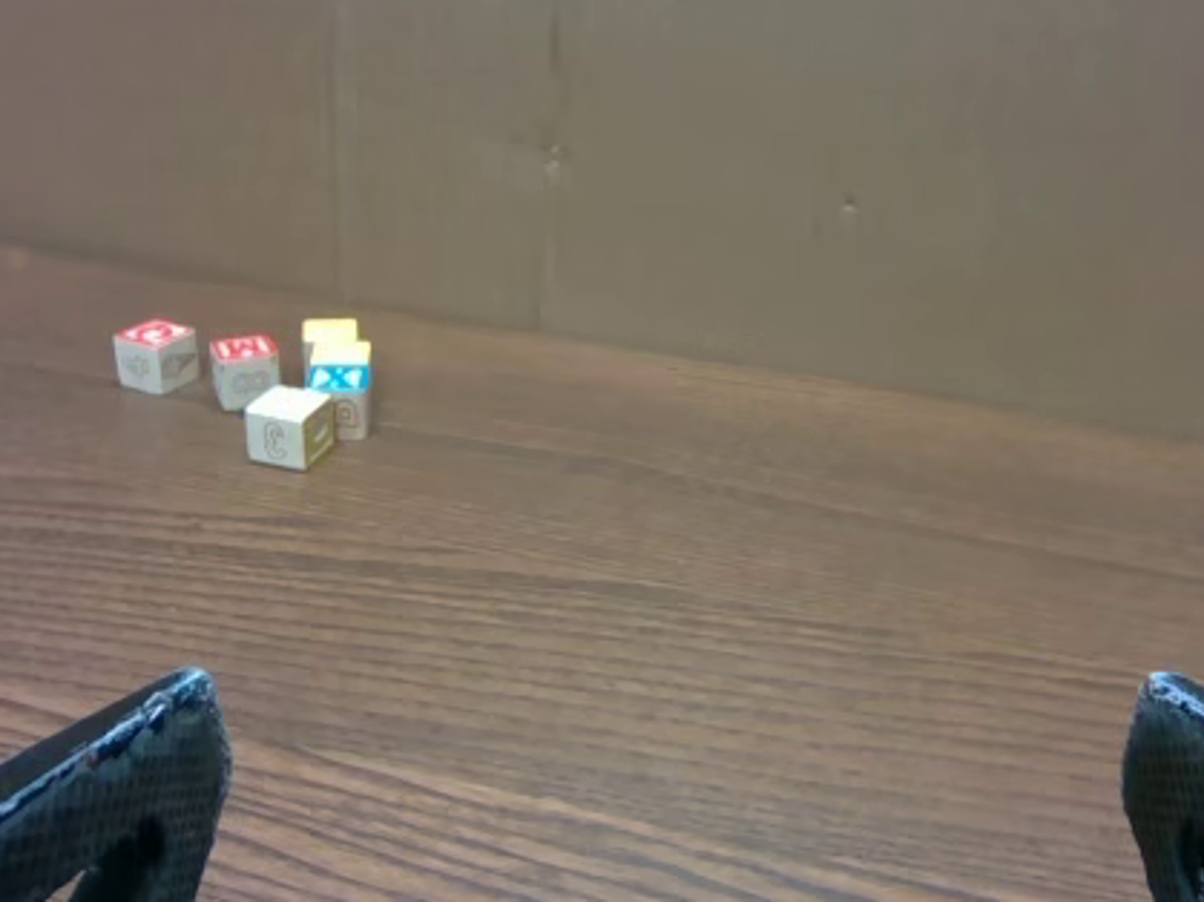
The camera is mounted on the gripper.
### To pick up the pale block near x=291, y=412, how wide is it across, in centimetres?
approx. 4.0 cm

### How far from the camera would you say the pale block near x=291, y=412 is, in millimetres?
approx. 451 mm

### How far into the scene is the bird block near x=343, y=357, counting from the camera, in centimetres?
approx. 50.8 cm

